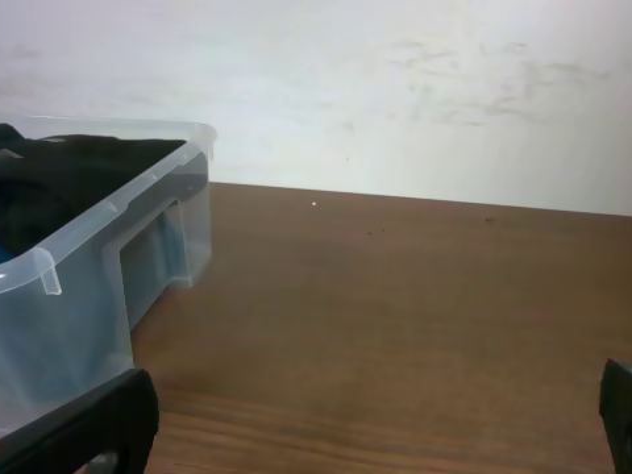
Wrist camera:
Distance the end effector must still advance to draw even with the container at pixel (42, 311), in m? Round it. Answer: 0.12
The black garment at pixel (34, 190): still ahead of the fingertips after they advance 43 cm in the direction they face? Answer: No
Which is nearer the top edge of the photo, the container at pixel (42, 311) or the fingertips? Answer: The container at pixel (42, 311)
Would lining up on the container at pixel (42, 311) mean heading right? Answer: No
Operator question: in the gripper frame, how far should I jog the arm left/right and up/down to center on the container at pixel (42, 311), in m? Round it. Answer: left 0.17, down 0.06
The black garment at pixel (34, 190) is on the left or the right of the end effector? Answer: left
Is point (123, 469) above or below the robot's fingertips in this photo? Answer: Below
